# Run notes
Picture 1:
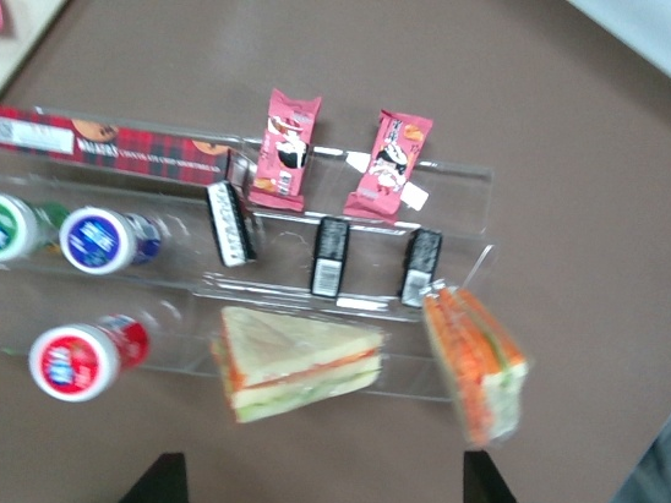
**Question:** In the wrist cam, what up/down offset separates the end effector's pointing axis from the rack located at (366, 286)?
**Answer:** Target offset 0.8 cm up.

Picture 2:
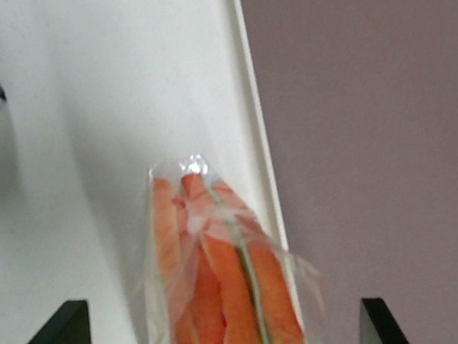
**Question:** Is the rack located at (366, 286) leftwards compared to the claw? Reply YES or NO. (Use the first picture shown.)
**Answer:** NO.

